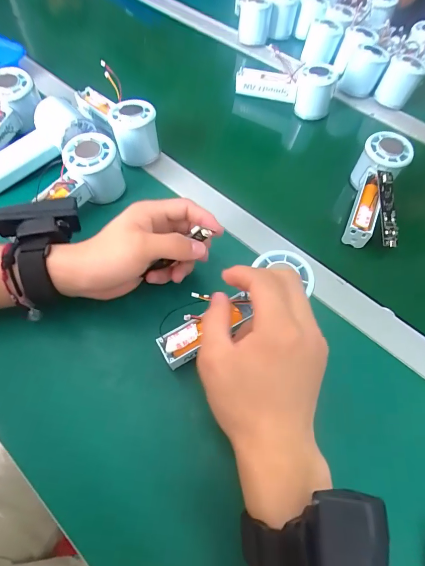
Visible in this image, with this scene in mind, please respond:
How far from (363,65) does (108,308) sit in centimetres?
53.7

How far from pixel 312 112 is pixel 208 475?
1.859 ft

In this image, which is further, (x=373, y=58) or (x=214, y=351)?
(x=373, y=58)

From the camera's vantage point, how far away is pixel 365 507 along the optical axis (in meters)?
0.152

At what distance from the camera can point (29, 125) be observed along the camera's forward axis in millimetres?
421

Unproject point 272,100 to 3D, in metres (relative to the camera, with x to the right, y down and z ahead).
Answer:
(0.102, -0.311, 0.558)

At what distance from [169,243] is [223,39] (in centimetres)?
58.7

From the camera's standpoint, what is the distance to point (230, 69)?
73.8cm

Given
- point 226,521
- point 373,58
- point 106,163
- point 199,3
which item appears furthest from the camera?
point 199,3

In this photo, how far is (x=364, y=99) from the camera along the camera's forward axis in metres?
0.563

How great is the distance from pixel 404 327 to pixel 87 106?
0.488m

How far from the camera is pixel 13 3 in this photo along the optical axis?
1093 mm

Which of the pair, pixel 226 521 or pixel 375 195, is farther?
pixel 375 195

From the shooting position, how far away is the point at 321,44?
0.592 meters

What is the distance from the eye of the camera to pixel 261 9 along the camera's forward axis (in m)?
0.614

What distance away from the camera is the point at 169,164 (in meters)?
0.444

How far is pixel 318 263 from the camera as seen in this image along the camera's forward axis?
14.41 inches

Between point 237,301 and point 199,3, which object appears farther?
point 199,3

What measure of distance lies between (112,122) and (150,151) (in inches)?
2.20

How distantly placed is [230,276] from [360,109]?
18.52 inches

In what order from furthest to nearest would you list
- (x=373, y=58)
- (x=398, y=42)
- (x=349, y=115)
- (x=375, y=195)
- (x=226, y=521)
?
(x=398, y=42), (x=349, y=115), (x=373, y=58), (x=375, y=195), (x=226, y=521)

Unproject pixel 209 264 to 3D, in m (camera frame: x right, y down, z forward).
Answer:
(-0.003, -0.020, 0.363)

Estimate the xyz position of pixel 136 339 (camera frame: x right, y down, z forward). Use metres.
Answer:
(-0.072, 0.053, 0.309)
